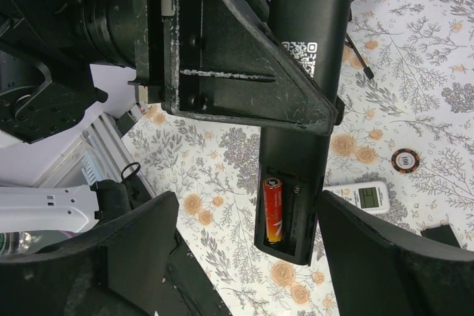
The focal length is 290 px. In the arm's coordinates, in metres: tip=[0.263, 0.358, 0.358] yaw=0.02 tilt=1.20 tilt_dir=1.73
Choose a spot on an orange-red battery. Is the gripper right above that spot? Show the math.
Orange-red battery: pixel (271, 184)
Going straight down, the gripper lands at: (262, 203)
Offset right in the picture ≈ 0.009 m
Offset up in the picture ≈ 0.009 m
Picture right, in the arm's axes = (cos(yaw), sin(yaw)) = (cos(0.02), sin(0.02)) = (1.000, 0.020)
Picture up, in the arm's axes = (-sin(yaw), cos(yaw)) = (-0.020, 1.000)
Move = offset right * picture right + offset up * picture up = 0.009 * (1.000, 0.020) + 0.009 * (-0.020, 1.000) = (0.009, 0.009) m
Goal = tip + move = (0.263, 0.358) + (0.009, 0.009) = (0.272, 0.367) m
Length of the move = sqrt(0.009^2 + 0.009^2) = 0.013 m
Lined up (within 0.02 m)? 0.013 < 0.02, so yes
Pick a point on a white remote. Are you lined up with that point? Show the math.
White remote: pixel (367, 195)
Going straight down, the gripper lands at: (262, 203)
Offset right in the picture ≈ 0.069 m
Offset up in the picture ≈ 0.052 m
Picture right, in the arm's axes = (cos(yaw), sin(yaw)) = (cos(0.02), sin(0.02)) = (1.000, 0.020)
Picture up, in the arm's axes = (-sin(yaw), cos(yaw)) = (-0.020, 1.000)
Move = offset right * picture right + offset up * picture up = 0.069 * (1.000, 0.020) + 0.052 * (-0.020, 1.000) = (0.068, 0.053) m
Goal = tip + move = (0.263, 0.358) + (0.068, 0.053) = (0.331, 0.411) m
Length of the move = sqrt(0.068^2 + 0.053^2) = 0.086 m
Lined up (within 0.02 m)? 0.086 >= 0.02, so no
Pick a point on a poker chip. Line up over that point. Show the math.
Poker chip: pixel (405, 159)
Going straight down, the gripper lands at: (262, 203)
Offset right in the picture ≈ 0.132 m
Offset up in the picture ≈ 0.107 m
Picture right, in the arm's axes = (cos(yaw), sin(yaw)) = (cos(0.02), sin(0.02)) = (1.000, 0.020)
Picture up, in the arm's axes = (-sin(yaw), cos(yaw)) = (-0.020, 1.000)
Move = offset right * picture right + offset up * picture up = 0.132 * (1.000, 0.020) + 0.107 * (-0.020, 1.000) = (0.130, 0.110) m
Goal = tip + move = (0.263, 0.358) + (0.130, 0.110) = (0.393, 0.468) m
Length of the move = sqrt(0.130^2 + 0.110^2) = 0.170 m
Lined up already (within 0.02 m)? 0.170 >= 0.02, so no
